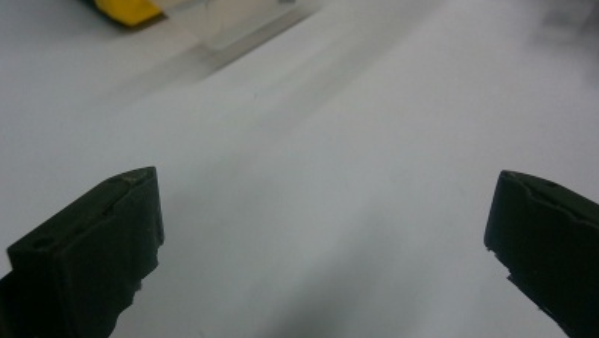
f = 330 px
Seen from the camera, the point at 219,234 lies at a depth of 16 centimeters.
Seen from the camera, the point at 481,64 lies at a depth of 26 centimeters.
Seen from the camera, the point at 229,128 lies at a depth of 19 centimeters.
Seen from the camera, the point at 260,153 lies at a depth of 18 centimeters.
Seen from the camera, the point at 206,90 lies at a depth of 20 centimeters.
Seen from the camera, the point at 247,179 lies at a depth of 17 centimeters.
